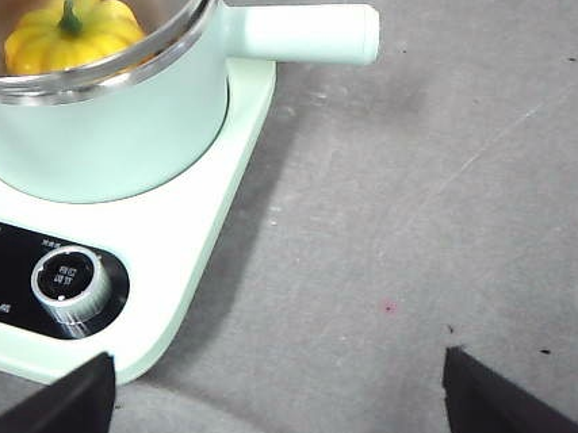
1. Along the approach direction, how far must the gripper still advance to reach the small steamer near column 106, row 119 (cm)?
17.9 centimetres
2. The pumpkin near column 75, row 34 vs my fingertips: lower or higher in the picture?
higher
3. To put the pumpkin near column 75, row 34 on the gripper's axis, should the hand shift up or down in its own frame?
up
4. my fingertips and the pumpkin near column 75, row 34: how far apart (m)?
0.268 metres
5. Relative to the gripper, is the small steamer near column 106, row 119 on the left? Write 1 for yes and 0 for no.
1
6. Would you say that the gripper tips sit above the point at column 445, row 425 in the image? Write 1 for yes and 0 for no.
1
